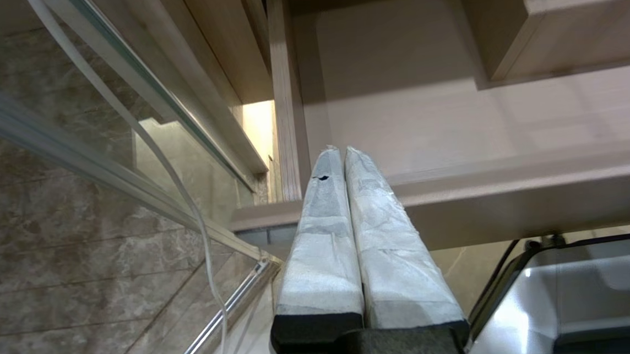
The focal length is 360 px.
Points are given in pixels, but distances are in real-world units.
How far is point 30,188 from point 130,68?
55.4 cm

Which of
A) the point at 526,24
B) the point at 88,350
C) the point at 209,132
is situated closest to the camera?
the point at 526,24

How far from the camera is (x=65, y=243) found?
63.0 centimetres

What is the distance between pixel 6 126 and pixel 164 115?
0.196m

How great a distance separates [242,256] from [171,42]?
35.6cm

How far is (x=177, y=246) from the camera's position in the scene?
61.2 centimetres

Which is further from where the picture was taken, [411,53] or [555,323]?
[411,53]

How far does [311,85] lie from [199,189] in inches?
7.89

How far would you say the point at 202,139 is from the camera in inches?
17.42

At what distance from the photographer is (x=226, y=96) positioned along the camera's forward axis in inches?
17.75

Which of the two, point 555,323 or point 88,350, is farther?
point 88,350

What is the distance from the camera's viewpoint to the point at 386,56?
482mm

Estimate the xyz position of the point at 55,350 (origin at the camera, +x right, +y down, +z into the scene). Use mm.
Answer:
(-419, 281, 563)

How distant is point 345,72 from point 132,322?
1.674ft

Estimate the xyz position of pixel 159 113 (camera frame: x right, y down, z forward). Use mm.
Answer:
(-159, -65, 360)

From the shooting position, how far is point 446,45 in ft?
1.568

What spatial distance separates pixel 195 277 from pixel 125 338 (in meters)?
0.139

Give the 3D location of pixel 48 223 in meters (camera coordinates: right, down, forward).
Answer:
(-0.496, 0.086, 0.649)

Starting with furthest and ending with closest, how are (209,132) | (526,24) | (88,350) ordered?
(88,350) > (209,132) > (526,24)

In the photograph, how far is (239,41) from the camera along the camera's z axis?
16.30 inches

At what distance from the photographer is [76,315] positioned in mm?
578

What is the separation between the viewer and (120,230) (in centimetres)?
63.1

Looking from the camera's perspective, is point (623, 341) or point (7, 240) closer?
point (623, 341)
